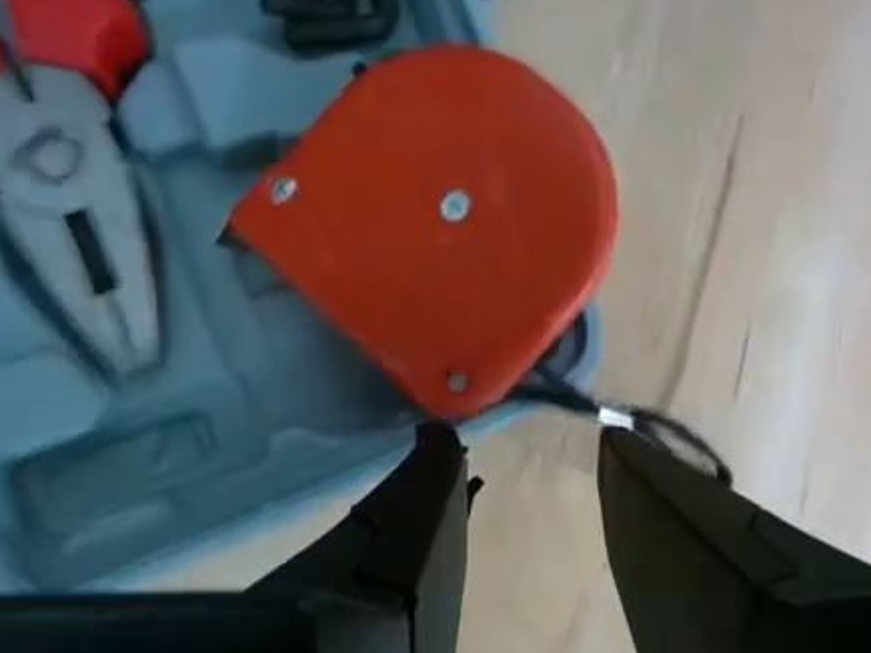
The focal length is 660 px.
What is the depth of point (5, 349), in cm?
10.9
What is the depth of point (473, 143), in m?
0.110
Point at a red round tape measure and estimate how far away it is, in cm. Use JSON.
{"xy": [427, 217], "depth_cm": 10.9}
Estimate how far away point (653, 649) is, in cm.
8.2
